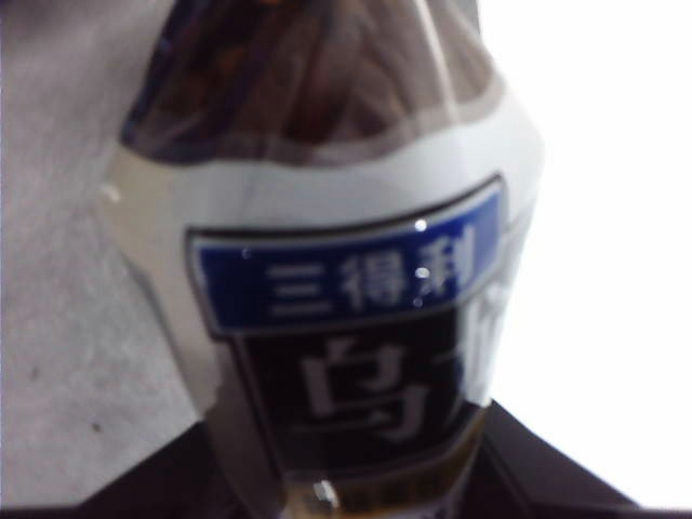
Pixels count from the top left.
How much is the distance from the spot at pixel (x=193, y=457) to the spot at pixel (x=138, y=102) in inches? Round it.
About 8 inches
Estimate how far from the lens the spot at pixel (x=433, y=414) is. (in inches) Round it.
About 3 inches
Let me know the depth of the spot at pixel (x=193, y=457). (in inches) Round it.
About 3 inches
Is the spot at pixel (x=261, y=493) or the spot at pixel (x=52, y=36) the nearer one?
The spot at pixel (x=261, y=493)
